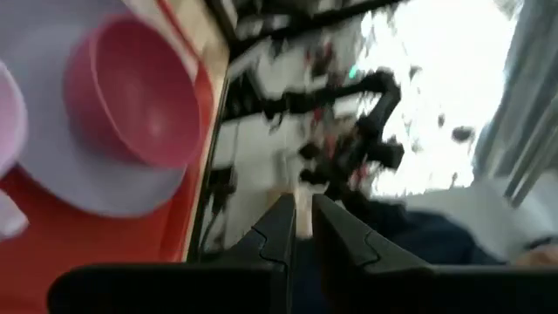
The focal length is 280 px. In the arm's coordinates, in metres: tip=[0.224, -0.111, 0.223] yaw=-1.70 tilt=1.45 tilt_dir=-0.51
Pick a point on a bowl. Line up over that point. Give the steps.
Bowl: pixel (132, 108)
Going straight down, the gripper lands: left of the image
Offset right in the image ≈ 0.027 m
Offset up in the image ≈ 0.213 m
Image right, in the arm's axes = (cos(yaw), sin(yaw)) = (cos(-1.70), sin(-1.70)) = (-0.129, -0.992)
Image up, in the arm's axes = (-sin(yaw), cos(yaw)) = (0.992, -0.129)
Move = offset right * image right + offset up * image up = 0.027 * (-0.129, -0.992) + 0.213 * (0.992, -0.129) = (0.208, -0.054) m
Goal = tip + move = (0.224, -0.111) + (0.208, -0.054) = (0.432, -0.165) m
Length of the move = sqrt(0.208^2 + (-0.054)^2) = 0.215 m
Lined up before moving (within 0.02 m)? 0.215 >= 0.02, so no
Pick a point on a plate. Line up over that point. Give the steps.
Plate: pixel (113, 187)
Going straight down, the gripper lands: left of the image
Offset right in the image ≈ 0.069 m
Offset up in the image ≈ 0.131 m
Image right, in the arm's axes = (cos(yaw), sin(yaw)) = (cos(-1.70), sin(-1.70)) = (-0.129, -0.992)
Image up, in the arm's axes = (-sin(yaw), cos(yaw)) = (0.992, -0.129)
Move = offset right * image right + offset up * image up = 0.069 * (-0.129, -0.992) + 0.131 * (0.992, -0.129) = (0.121, -0.085) m
Goal = tip + move = (0.224, -0.111) + (0.121, -0.085) = (0.345, -0.196) m
Length of the move = sqrt(0.121^2 + (-0.085)^2) = 0.148 m
Lined up before moving (within 0.02 m)? 0.148 >= 0.02, so no
